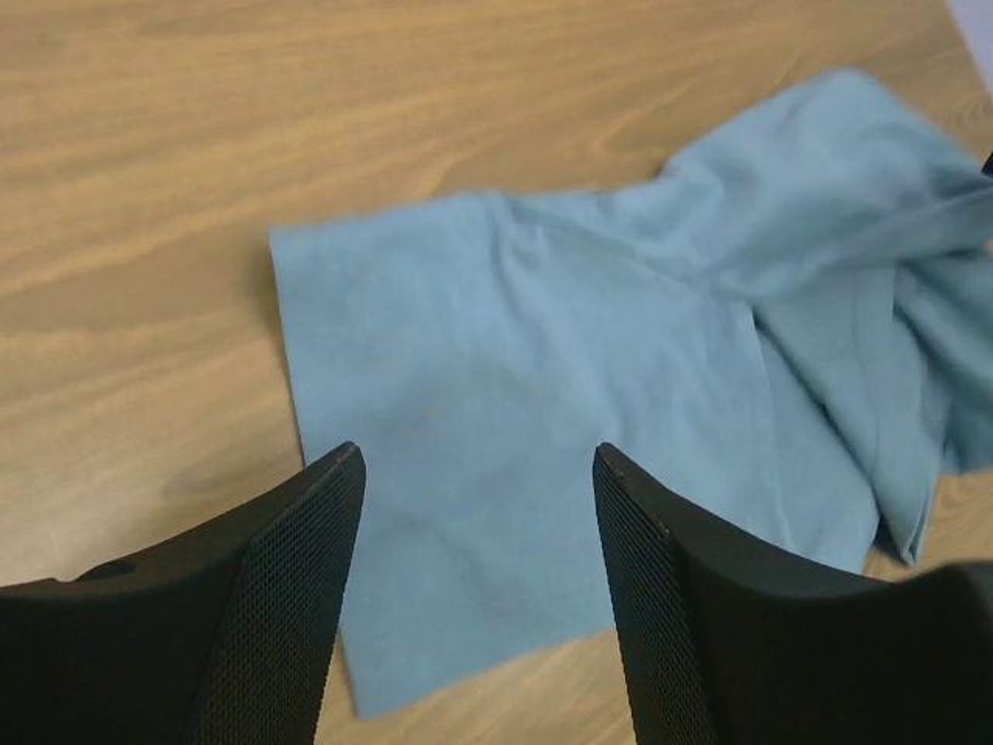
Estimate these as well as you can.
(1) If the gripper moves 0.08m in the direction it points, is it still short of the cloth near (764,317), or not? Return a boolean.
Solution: True
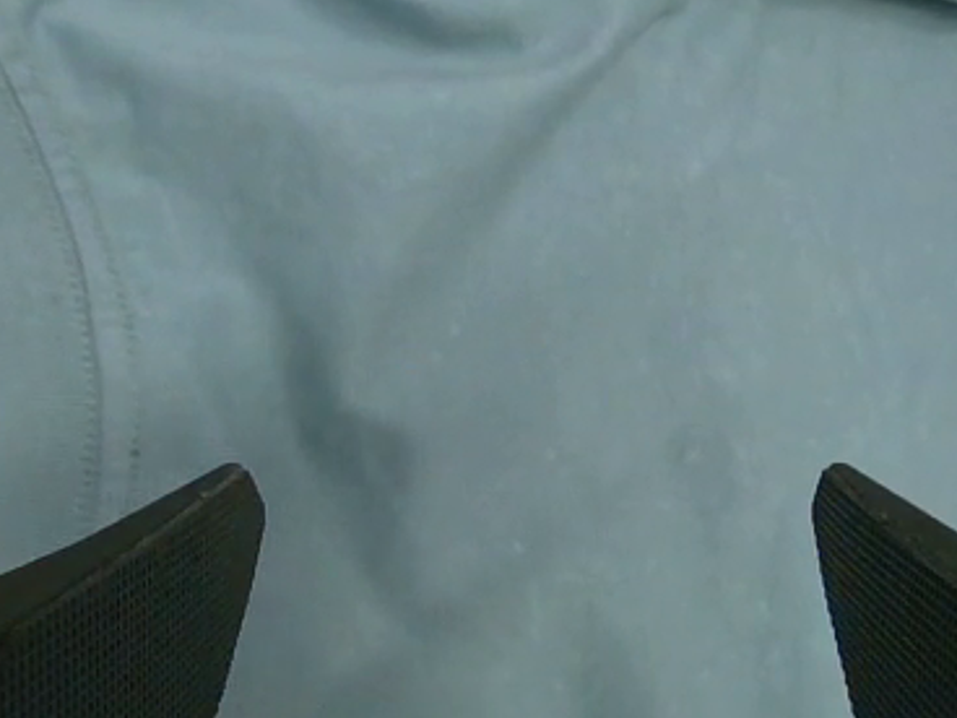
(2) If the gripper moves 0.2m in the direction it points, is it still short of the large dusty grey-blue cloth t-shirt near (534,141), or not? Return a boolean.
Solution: False
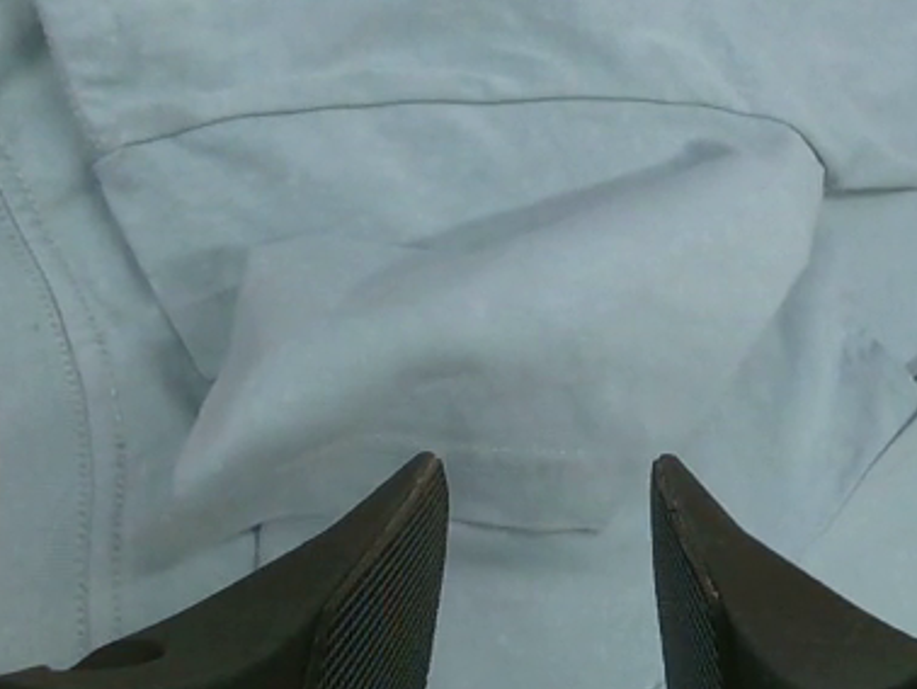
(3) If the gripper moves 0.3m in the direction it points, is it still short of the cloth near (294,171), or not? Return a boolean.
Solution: False
